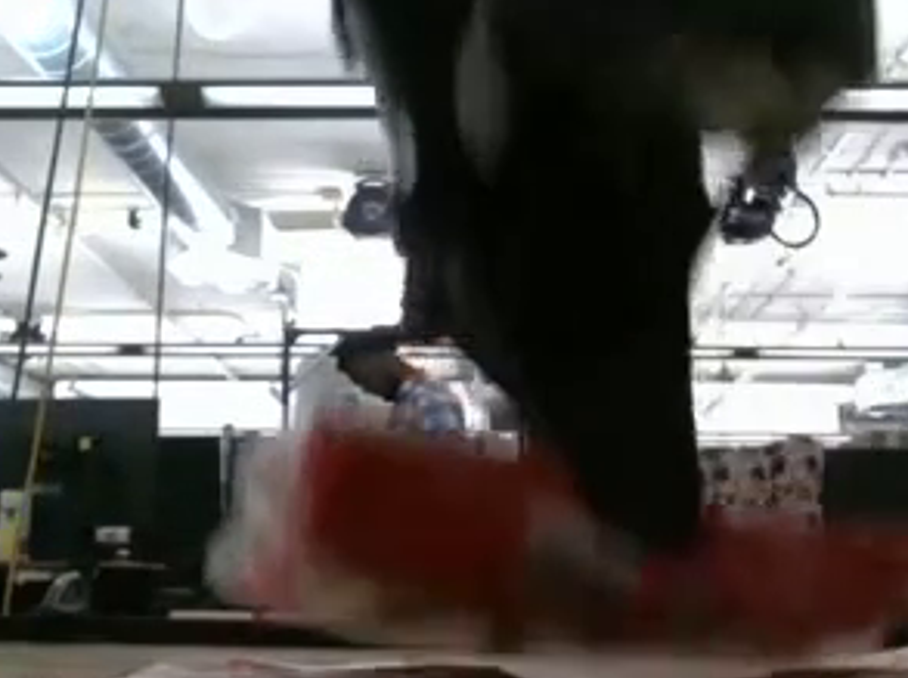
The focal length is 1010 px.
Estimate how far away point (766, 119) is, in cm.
25.2
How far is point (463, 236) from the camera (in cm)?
23.5
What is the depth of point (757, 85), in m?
0.23
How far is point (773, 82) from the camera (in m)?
0.23
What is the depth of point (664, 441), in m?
0.21
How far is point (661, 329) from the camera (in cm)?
21.0
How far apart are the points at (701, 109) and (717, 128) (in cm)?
1.1
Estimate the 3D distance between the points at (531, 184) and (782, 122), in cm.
8.8
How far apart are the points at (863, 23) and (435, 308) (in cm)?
14.1
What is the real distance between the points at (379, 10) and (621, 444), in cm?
10.3
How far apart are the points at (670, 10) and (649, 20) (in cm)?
0.3
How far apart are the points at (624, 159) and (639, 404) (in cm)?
5.0
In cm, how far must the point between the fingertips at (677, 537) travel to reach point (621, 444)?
2.8
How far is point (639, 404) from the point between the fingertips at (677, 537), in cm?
3.3
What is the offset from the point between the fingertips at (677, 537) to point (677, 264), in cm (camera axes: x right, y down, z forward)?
-0.4, -5.6, -1.9
